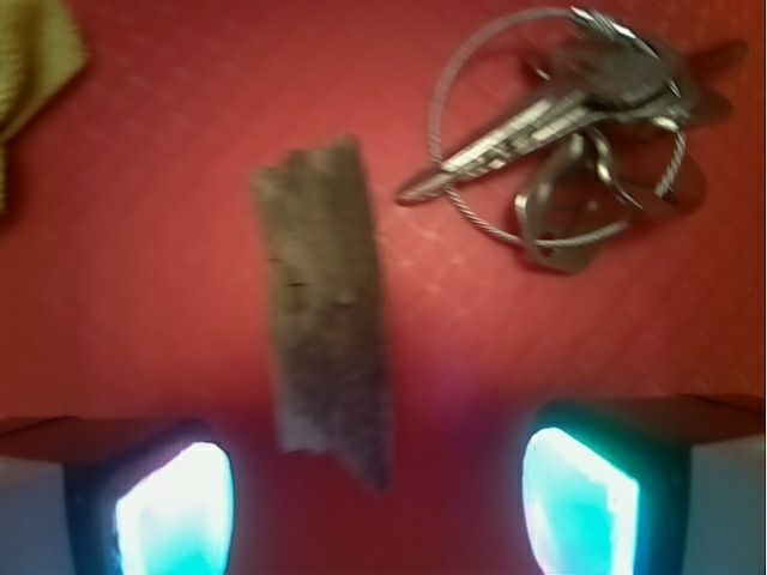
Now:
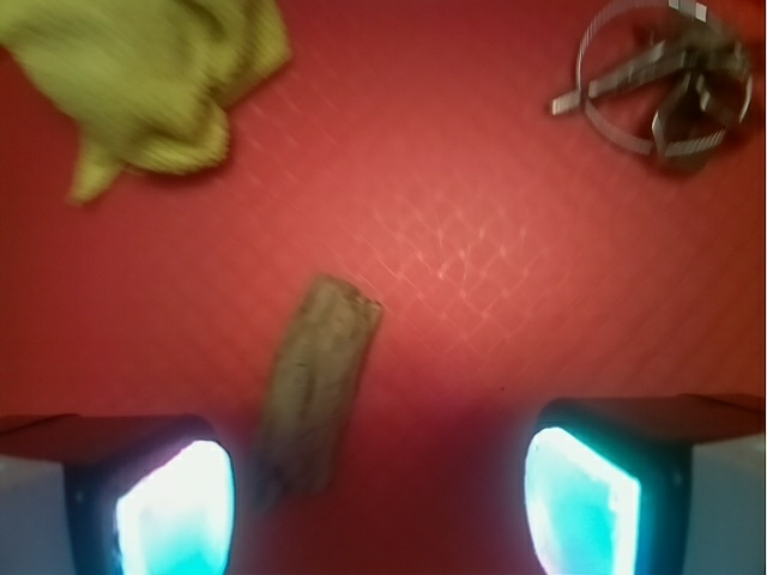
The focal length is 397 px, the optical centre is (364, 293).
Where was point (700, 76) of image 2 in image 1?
moved
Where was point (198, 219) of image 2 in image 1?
out of view
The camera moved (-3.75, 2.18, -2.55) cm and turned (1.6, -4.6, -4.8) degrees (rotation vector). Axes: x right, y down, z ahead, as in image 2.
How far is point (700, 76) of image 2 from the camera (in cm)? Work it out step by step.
Match in image 1: it moved, so can't triangulate
Depth ≈ 9.9 cm
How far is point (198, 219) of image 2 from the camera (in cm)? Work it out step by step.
Match in image 1: out of view, so can't triangulate
Depth ≈ 11.9 cm
